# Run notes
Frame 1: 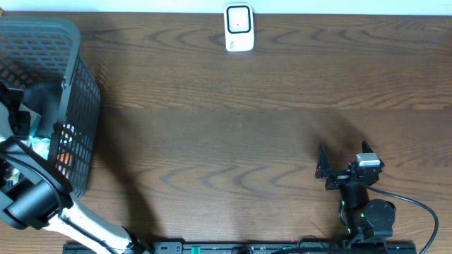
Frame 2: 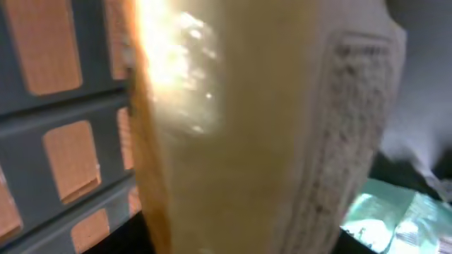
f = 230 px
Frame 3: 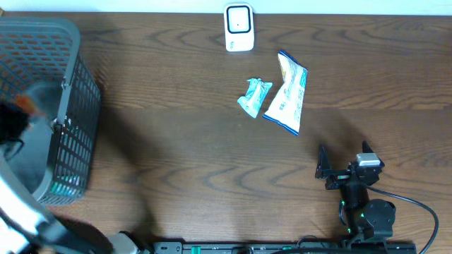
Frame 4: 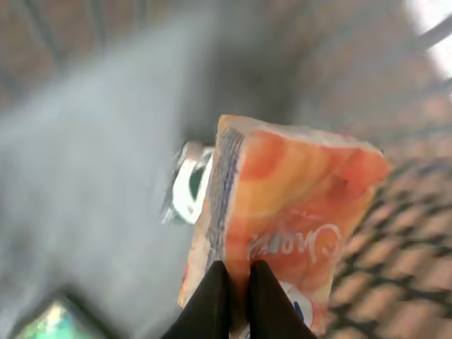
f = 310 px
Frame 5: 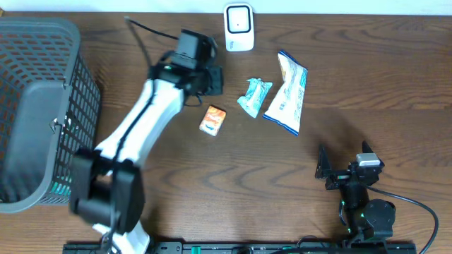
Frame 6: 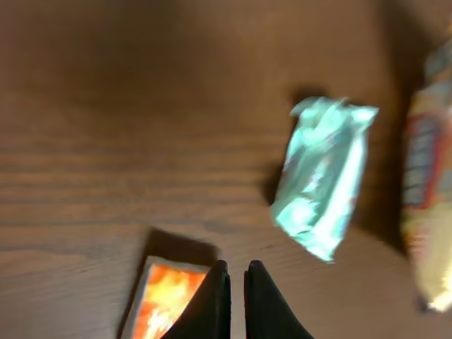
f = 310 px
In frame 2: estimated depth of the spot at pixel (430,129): 11 cm
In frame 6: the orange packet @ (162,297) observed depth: 18 cm
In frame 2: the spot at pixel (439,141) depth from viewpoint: 11 cm
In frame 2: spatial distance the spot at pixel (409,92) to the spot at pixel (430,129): 2 cm
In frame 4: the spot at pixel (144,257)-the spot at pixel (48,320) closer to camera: The spot at pixel (48,320)
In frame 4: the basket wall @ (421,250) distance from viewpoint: 20 cm
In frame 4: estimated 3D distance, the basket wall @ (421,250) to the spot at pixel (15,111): 32 cm
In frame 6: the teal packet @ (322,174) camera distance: 21 cm
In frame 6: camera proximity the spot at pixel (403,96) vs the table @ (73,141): The table @ (73,141)
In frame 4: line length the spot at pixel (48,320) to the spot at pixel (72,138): 14 cm
